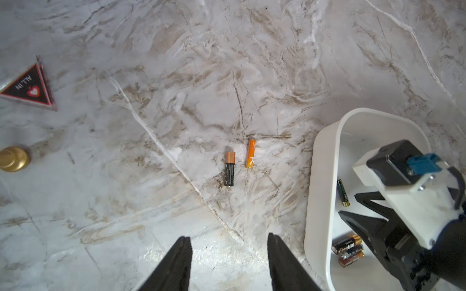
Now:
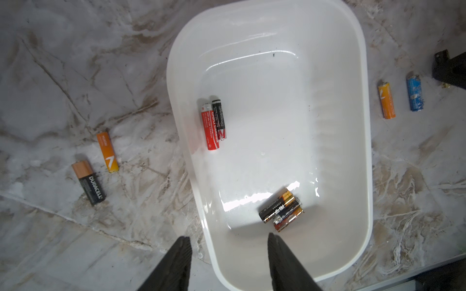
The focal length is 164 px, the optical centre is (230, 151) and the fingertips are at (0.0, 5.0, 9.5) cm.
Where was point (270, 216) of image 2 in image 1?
[342, 250]
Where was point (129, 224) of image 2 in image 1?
[237, 214]
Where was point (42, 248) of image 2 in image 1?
[163, 206]
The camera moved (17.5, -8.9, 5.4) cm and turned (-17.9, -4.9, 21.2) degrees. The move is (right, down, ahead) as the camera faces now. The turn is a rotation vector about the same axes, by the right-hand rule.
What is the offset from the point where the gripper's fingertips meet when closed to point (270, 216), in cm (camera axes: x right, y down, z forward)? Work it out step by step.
Match in image 1: (342, 250)
Lens distortion: small
Without the rotation = (342, 250) rotated by (17.9, 4.9, -21.2) degrees = (371, 149)
Parallax in x = 371 - 270 = 101 px
Pixels from centre = 371 - 230 = 141 px
Depth = (focal length × move right - pixels from centre × move ahead) / parallax = (164 × 17.5 - 141 × 5.4) / 101 = (2870 - 761.4) / 101 = 2108.6 / 101 = 20.9 cm
Right of the camera ≈ 5.1 cm
Down from the camera ≈ 7.8 cm
From the fingertips = (right, down, depth) - fingertips = (5.1, 7.8, 20.9) - (0.0, 5.0, 9.5) = (5.1, 2.8, 11.4) cm
If I closed now, would that point be between the fingertips? no
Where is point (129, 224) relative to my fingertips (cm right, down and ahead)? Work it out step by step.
Match in image 1: (237, 214)
Lens distortion: small
Without the rotation = (237, 214) rotated by (17.9, 4.9, -21.2) degrees = (262, 153)
Parallax in x = 262 - 129 = 133 px
Pixels from centre = 262 - 230 = 32 px
Depth = (focal length × move right - pixels from centre × move ahead) / parallax = (164 × 17.5 - 32 × 5.4) / 133 = (2870 - 172.8) / 133 = 2697.2 / 133 = 20.3 cm
Right of the camera ≈ -12.5 cm
Down from the camera ≈ 8.4 cm
From the fingertips = (right, down, depth) - fingertips = (-12.5, 8.4, 20.3) - (0.0, 5.0, 9.5) = (-12.5, 3.4, 10.8) cm
If I closed now, would that point be between the fingertips? no
